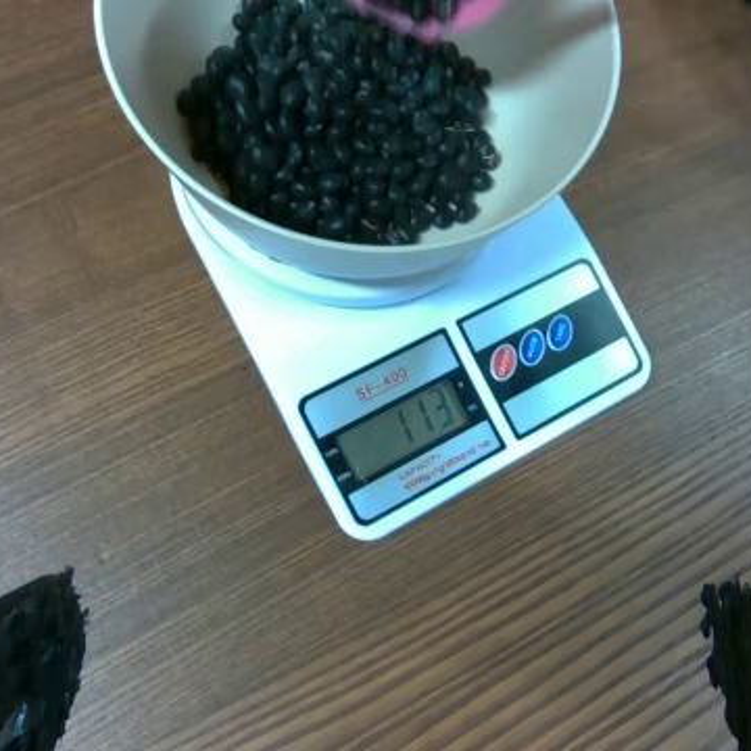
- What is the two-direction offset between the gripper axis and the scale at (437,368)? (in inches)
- Right by 0.4 inches, then down by 1.8 inches
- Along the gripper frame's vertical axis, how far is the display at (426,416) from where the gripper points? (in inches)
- Down by 2.5 inches
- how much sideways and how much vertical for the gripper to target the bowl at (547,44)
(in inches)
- Right by 2.0 inches, then up by 2.9 inches
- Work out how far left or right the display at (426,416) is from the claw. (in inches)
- Right by 0.2 inches
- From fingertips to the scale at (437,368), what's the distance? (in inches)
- ~7.3 inches
